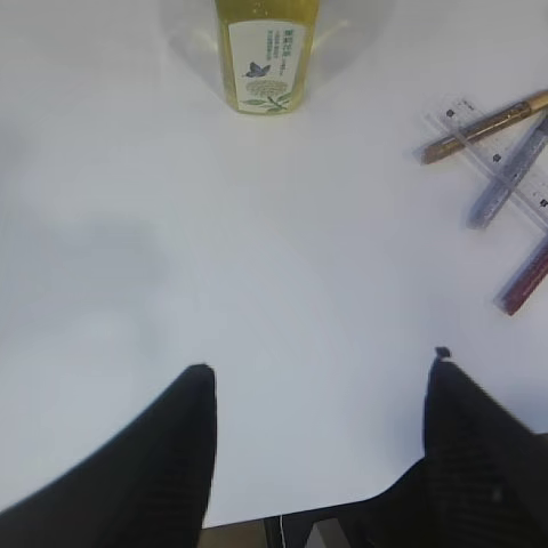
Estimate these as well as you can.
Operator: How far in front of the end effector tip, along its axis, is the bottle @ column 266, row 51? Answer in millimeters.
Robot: 263 mm.
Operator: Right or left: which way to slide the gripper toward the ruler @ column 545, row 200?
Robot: Right.
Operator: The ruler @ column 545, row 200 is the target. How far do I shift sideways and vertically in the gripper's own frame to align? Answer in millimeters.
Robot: Right 182 mm, down 48 mm.
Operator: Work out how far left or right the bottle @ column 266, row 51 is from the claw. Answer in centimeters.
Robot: Left 3.1 cm.
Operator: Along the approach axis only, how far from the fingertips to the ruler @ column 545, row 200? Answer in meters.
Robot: 0.337 m.
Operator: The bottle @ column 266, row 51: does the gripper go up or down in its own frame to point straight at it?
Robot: Up.
